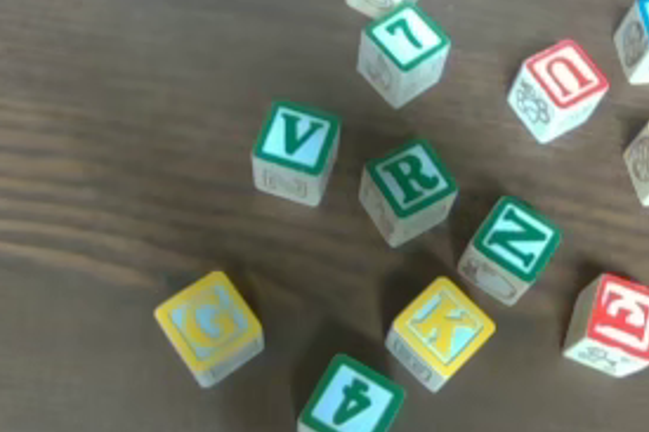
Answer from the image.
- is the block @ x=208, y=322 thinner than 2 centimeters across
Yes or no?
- No
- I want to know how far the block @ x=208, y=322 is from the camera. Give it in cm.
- It's roughly 29 centimeters from the lens.
